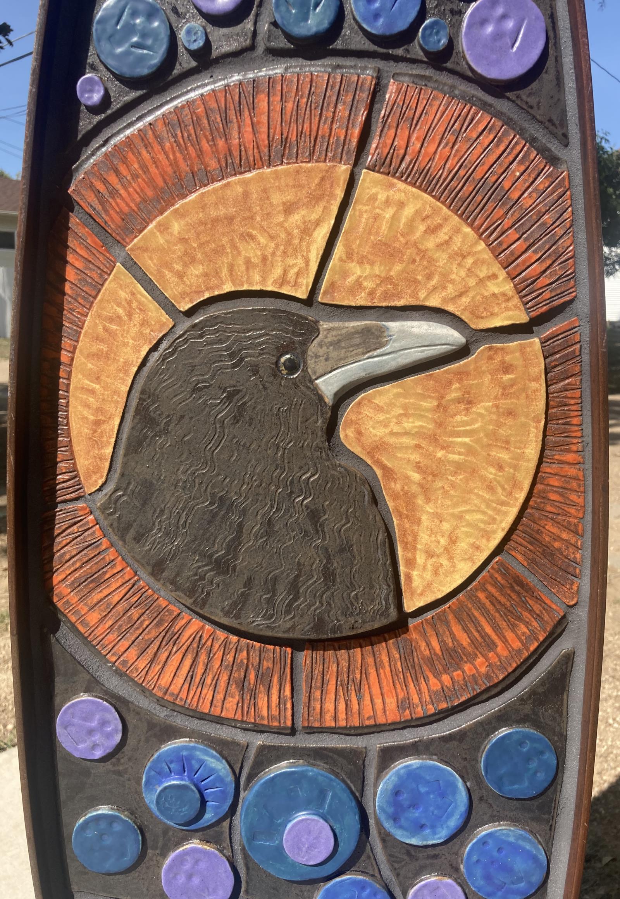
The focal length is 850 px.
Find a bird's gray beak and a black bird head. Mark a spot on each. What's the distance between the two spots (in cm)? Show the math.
Bird's gray beak: pixel (374, 351), depth: about 46.7 cm
Black bird head: pixel (260, 473), depth: about 48.1 cm
Difference in the image plane: about 9.3 cm
Depth difference = 48.1 - 46.7 = 1.4 cm
Straight-line distance = sqrt(difference in the image plane^2 + depth difference^2) = sqrt(9.3^2 + 1.4^2) = 9.4 cm
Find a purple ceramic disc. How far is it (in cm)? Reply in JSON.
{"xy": [89, 727], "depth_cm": 51.0}
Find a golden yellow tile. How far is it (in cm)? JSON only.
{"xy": [454, 459], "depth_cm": 47.0}
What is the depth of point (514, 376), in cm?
46.5
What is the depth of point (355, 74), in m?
0.454
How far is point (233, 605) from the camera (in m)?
0.489
